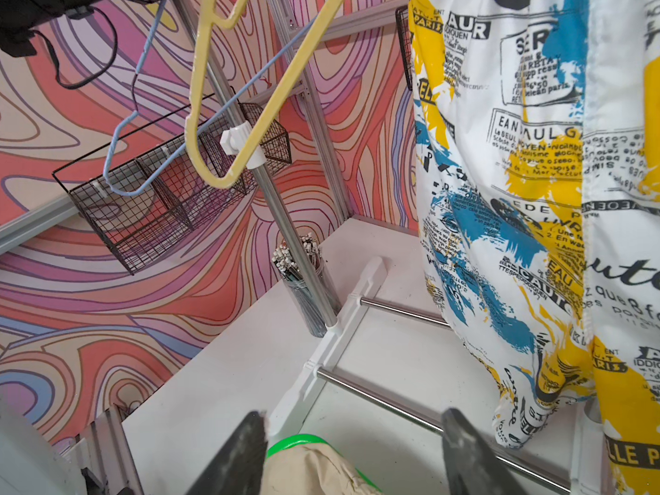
To line the hand up with the printed shorts at pixel 597,210, how far left or right, and how far up or down?
right: 5.9 in and up: 0.8 in

